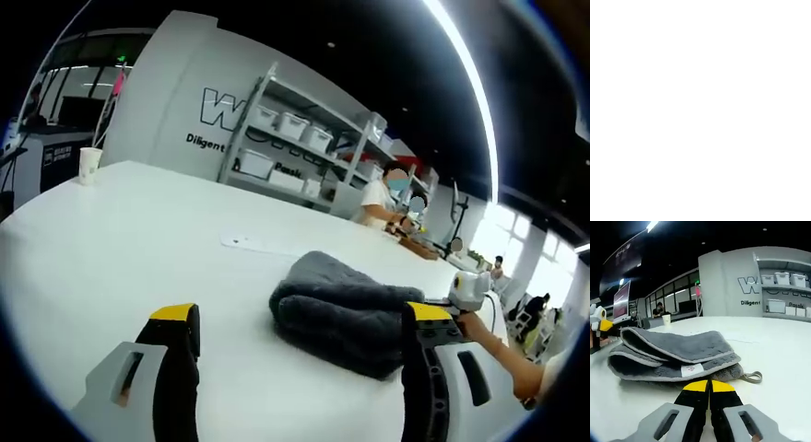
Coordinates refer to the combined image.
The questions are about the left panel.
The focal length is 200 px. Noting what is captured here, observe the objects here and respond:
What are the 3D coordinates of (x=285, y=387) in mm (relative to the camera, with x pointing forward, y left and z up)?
(122, 12, -144)

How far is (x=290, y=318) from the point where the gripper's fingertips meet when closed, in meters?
0.078

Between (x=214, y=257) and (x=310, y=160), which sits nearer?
(x=214, y=257)

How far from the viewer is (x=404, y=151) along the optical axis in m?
3.983

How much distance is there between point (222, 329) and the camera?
163 millimetres

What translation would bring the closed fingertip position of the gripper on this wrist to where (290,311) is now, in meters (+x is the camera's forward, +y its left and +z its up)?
(0.059, 0.006, -0.042)

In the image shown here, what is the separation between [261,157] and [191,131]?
3.265ft

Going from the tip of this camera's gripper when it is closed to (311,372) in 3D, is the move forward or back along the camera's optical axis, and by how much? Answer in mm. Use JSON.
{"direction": "forward", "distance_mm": 23}

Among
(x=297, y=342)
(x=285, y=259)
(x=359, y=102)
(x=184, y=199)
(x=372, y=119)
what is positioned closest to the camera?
(x=297, y=342)

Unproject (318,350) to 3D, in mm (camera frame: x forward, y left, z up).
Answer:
(179, -21, -141)

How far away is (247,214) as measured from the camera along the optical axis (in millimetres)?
565

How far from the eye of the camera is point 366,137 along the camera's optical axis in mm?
2427

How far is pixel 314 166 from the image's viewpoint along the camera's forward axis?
299.7cm

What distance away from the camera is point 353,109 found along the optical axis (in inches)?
115.52

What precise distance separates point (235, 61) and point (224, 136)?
1.069 metres

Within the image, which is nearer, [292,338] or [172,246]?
[292,338]

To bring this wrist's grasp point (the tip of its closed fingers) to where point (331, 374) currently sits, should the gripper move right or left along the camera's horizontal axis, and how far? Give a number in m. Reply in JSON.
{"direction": "right", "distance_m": 0.035}

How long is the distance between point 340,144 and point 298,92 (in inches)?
54.45

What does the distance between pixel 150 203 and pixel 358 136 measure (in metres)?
2.889

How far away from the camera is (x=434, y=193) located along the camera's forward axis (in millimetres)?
4992

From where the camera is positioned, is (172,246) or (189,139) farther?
(189,139)

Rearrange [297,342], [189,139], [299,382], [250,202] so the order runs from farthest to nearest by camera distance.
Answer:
[189,139] → [250,202] → [297,342] → [299,382]

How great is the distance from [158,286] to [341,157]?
10.816 ft

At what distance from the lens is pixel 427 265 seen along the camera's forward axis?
90.5 centimetres

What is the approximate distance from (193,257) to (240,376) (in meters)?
0.193

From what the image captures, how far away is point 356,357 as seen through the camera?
0.166 m

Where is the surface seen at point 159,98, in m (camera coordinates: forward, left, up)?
(1.534, 1.651, 1.457)
